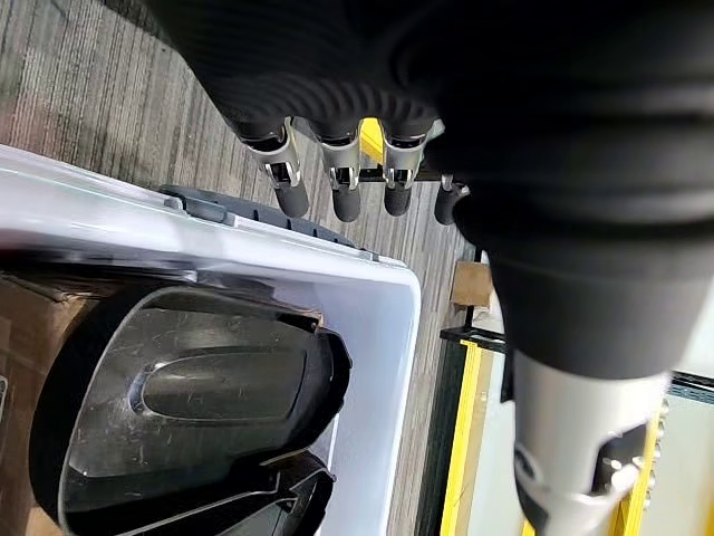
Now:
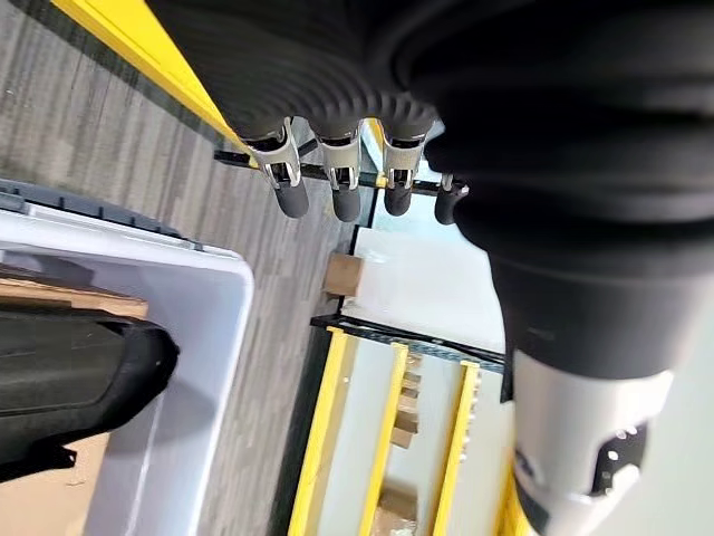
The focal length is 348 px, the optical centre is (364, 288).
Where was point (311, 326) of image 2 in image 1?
[442, 339]
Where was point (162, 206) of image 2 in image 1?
hidden
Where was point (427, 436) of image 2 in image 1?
hidden
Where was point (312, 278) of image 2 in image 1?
[440, 288]
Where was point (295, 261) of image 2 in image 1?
[423, 272]
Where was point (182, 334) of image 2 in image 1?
[352, 348]
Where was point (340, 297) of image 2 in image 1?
[469, 308]
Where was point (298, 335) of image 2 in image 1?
[430, 348]
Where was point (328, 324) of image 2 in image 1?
[460, 337]
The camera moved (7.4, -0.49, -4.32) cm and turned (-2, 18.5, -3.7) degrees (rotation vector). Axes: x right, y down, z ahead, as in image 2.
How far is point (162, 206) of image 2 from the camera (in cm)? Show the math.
In image 1: hidden, so can't triangulate
Depth by eye ≈ 78.2 cm
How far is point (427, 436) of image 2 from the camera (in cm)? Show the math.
In image 1: hidden, so can't triangulate
Depth by eye ≈ 188.0 cm
